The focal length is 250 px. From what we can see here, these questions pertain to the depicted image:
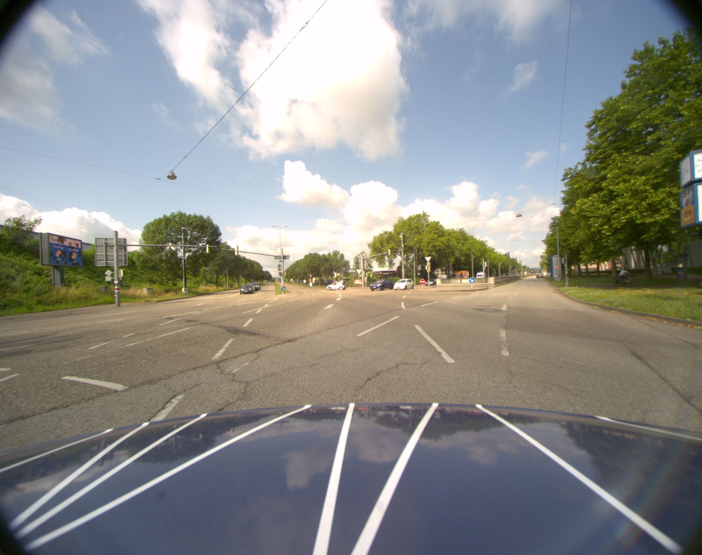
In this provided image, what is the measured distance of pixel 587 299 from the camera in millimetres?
16855

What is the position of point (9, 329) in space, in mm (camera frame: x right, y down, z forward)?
(-16019, 2307, 11533)

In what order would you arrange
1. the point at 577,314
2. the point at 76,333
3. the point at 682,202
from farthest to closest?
the point at 682,202 → the point at 577,314 → the point at 76,333

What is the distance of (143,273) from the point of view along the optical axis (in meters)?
36.3

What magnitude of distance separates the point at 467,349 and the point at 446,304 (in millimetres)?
9988

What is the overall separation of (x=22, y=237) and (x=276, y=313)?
114ft

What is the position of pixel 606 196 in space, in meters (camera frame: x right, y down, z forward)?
(17.50, -5.73, 16.97)

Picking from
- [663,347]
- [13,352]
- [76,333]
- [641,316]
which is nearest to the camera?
[663,347]

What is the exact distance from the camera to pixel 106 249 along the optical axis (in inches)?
820

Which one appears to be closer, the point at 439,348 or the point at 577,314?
the point at 439,348

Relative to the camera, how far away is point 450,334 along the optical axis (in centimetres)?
689

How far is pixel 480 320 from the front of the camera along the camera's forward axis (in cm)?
903

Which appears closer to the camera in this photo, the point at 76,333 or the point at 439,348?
the point at 439,348

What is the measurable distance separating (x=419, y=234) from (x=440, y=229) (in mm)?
5068

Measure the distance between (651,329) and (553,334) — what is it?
363 cm

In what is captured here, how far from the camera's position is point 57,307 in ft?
61.4

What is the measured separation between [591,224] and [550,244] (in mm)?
54069

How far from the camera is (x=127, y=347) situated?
6.21 metres

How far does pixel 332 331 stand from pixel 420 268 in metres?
63.6

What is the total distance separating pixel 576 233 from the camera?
39.6 metres

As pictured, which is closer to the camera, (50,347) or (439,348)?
(439,348)

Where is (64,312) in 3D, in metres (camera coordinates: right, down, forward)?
(-21.29, 2.35, 18.22)

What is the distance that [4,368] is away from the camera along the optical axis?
4895 millimetres
